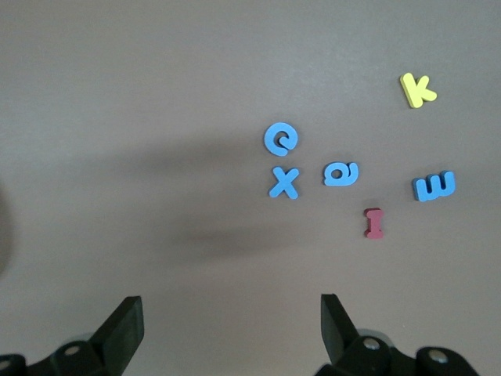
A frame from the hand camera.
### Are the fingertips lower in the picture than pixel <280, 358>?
no

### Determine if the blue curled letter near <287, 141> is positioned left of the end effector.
no

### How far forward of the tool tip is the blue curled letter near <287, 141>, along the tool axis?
14.6 centimeters

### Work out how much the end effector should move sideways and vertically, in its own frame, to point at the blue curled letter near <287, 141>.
right by 4.7 centimeters, up by 9.1 centimeters

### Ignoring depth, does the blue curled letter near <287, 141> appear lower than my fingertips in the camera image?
no

